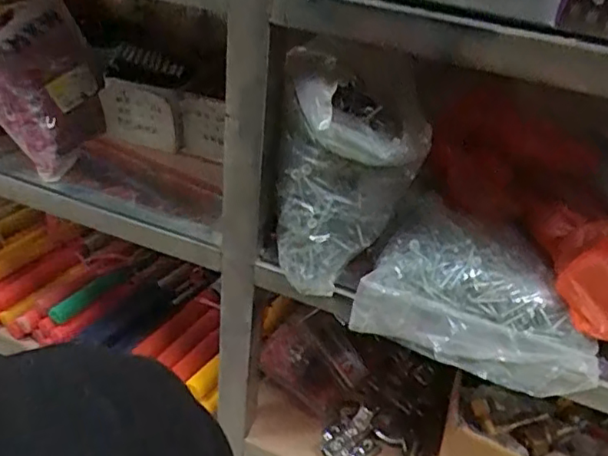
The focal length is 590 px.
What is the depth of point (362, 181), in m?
0.388
